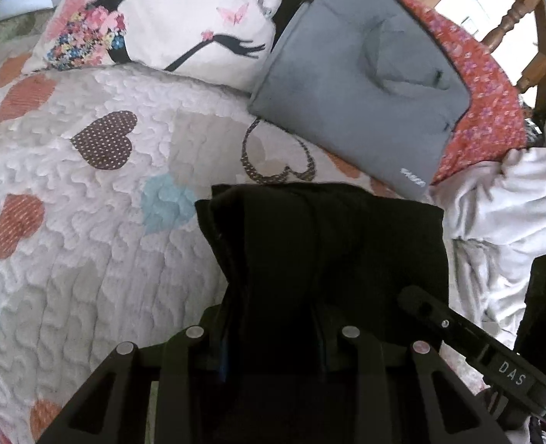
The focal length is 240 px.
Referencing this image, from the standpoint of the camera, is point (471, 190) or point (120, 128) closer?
point (120, 128)

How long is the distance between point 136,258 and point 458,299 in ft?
1.786

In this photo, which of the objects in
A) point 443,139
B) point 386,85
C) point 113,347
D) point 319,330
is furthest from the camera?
point 443,139

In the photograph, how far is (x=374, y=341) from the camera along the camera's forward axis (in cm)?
7.1

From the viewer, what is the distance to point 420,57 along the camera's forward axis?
0.251 metres

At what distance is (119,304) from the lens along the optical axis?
134 millimetres

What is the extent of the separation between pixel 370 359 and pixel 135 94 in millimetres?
314

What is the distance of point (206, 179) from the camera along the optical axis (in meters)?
0.217

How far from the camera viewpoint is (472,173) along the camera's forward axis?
0.447 m

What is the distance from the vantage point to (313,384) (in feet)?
0.293

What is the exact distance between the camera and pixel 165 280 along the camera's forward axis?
0.159 m

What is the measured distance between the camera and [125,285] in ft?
0.467

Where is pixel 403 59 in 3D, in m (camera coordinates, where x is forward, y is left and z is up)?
(0.256, -0.197, 0.246)

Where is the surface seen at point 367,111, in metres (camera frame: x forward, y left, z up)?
(0.306, -0.140, 0.164)

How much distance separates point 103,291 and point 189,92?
249mm

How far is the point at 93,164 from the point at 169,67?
0.157 metres

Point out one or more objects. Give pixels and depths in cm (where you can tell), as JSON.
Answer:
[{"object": "heart-patterned quilt", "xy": [82, 203], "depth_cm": 14.8}, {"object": "red flowered cloth", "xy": [482, 91]}, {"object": "black pants", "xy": [324, 242]}]

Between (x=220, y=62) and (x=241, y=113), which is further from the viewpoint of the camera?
(x=241, y=113)
